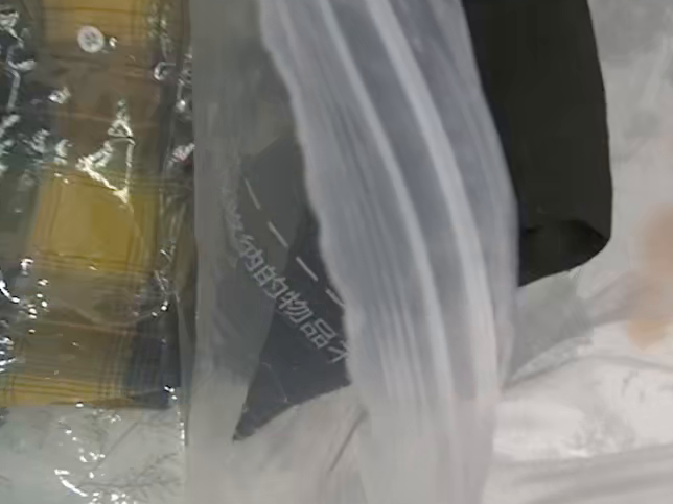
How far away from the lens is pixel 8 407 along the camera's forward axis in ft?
1.275

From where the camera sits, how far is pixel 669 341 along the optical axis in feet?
1.156

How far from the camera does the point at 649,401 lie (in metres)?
0.348

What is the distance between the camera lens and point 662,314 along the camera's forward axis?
356 mm

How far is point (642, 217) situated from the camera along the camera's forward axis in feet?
1.202

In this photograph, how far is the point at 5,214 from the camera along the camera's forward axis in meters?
0.360
